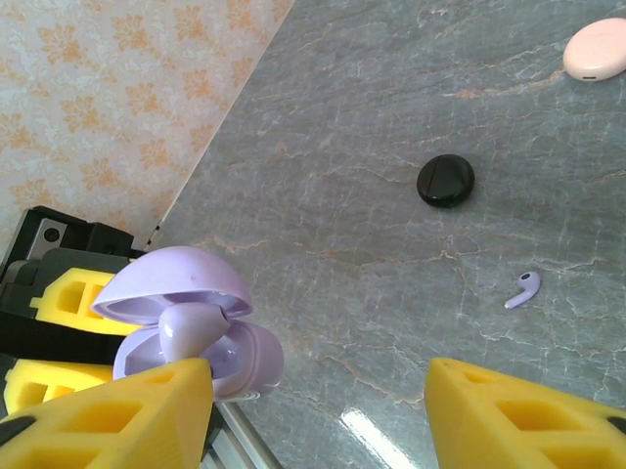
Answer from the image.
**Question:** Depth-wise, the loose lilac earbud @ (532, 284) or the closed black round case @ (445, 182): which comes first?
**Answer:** loose lilac earbud

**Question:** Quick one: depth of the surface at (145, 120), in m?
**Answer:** 0.629

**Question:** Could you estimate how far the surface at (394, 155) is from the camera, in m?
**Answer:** 0.394

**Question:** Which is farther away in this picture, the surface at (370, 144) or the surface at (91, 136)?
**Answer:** surface at (91, 136)

